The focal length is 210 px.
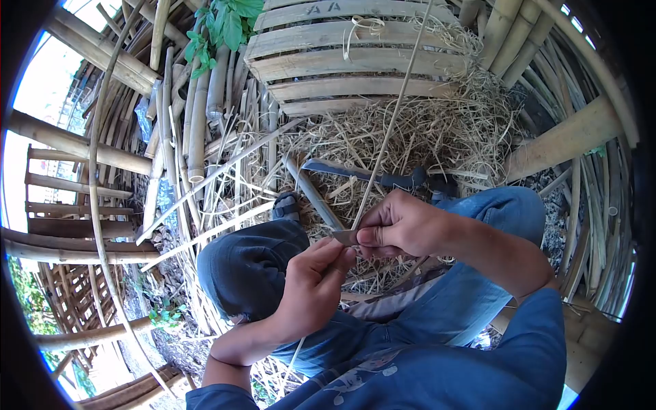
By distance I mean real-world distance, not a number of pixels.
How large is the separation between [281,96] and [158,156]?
0.771 m

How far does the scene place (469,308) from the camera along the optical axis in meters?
0.272

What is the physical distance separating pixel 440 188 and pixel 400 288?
0.346 metres

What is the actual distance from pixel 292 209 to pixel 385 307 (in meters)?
0.429

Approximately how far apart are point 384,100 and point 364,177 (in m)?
0.272

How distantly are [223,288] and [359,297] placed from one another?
1.339 feet

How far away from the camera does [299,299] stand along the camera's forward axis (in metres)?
0.190

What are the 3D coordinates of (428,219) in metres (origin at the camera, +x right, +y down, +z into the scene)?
(0.102, 0.023, 0.187)

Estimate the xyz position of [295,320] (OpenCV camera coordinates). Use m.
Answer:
(-0.029, 0.125, 0.183)

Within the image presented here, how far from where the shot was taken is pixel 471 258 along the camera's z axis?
194mm

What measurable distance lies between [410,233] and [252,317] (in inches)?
10.12

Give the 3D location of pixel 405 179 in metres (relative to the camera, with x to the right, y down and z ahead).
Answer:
(0.240, -0.051, 0.582)

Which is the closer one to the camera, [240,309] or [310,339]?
[240,309]

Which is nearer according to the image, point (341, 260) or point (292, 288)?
point (292, 288)

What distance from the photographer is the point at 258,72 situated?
0.487m

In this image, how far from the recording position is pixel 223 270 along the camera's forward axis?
0.856ft

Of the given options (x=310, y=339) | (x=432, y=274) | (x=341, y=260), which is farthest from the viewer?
(x=432, y=274)

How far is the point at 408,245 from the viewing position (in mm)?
188

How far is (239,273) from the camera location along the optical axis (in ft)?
0.880

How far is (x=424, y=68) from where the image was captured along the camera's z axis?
0.425 m

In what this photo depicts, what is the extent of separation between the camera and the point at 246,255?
0.975ft

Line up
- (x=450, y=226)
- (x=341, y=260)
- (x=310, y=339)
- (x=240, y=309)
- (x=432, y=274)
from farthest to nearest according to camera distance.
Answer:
(x=432, y=274) → (x=310, y=339) → (x=240, y=309) → (x=341, y=260) → (x=450, y=226)
